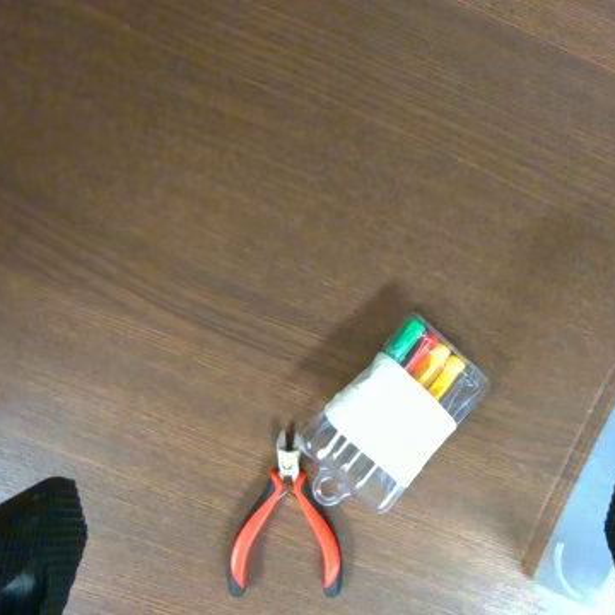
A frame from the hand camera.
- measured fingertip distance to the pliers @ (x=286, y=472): 27.0 cm
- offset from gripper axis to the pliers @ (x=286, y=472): 4.1 cm to the left / 17.6 cm down
